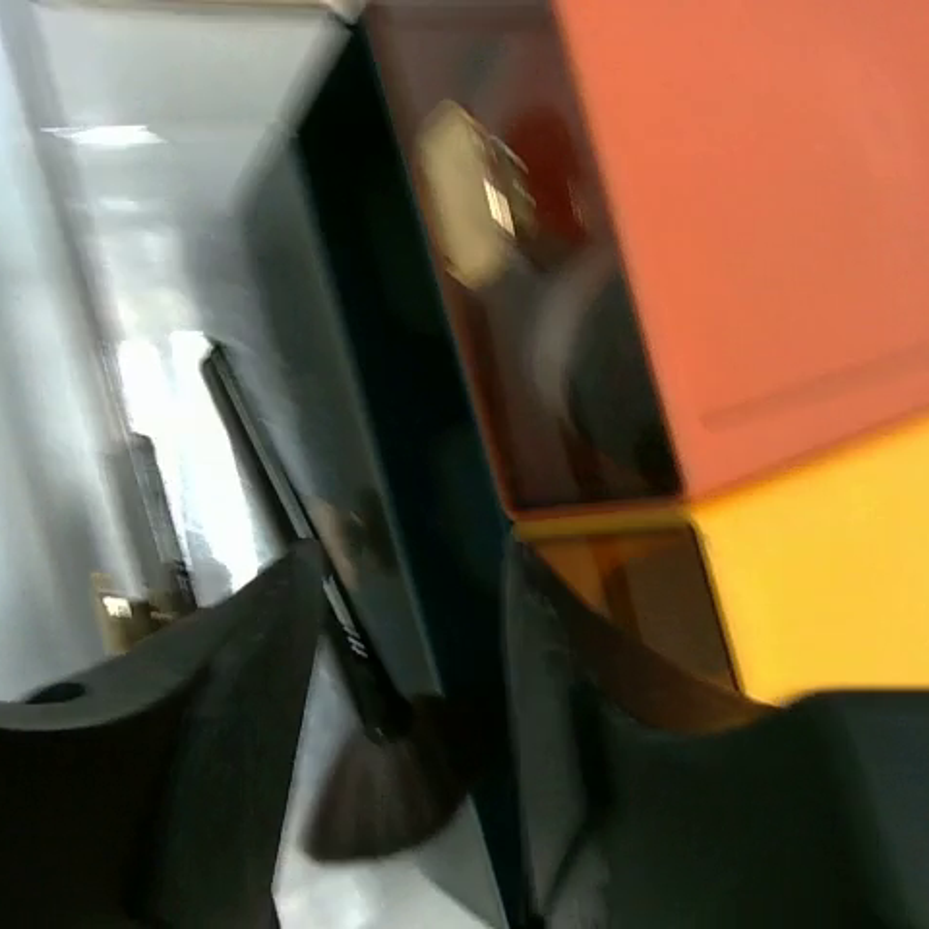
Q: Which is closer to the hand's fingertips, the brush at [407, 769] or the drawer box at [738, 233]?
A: drawer box
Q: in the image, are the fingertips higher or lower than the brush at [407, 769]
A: higher
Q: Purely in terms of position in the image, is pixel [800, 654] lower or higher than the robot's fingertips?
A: lower
